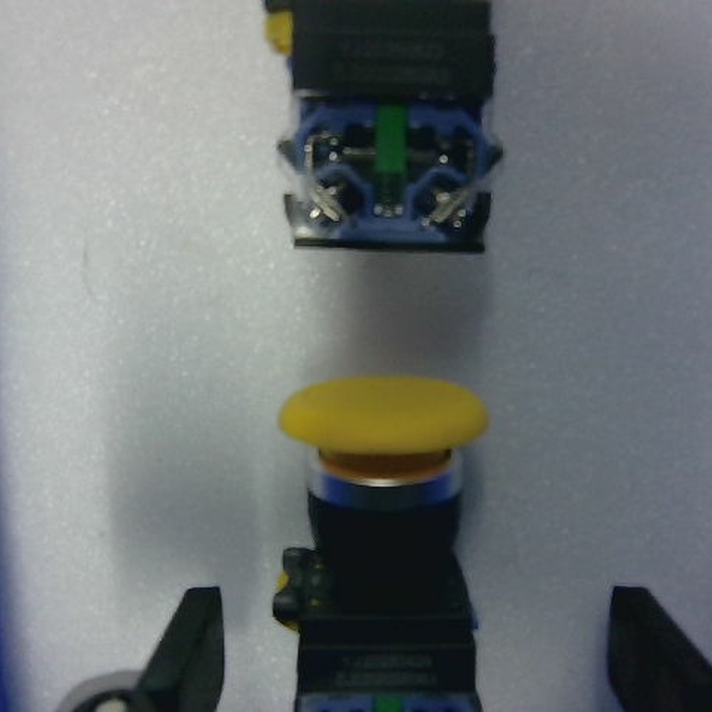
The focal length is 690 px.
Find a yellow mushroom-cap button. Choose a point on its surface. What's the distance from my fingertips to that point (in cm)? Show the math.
Where the fingertips would meet: pixel (423, 605), depth: about 16.0 cm
Yellow mushroom-cap button: pixel (368, 414), depth: about 12.7 cm
Ahead = object depth - fingertip depth = 12.7 - 16.0 = -3.3 cm
Right of the fingertips: about -1.3 cm
Down from the fingertips: about -4.7 cm
Total distance = sqrt(ahead^2 + right^2 + down^2) = sqrt((-3.3)^2 + (-1.3)^2 + (-4.7)^2) = 5.9 cm
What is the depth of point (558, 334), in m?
0.148
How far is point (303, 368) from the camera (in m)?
0.149
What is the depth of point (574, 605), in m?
0.142
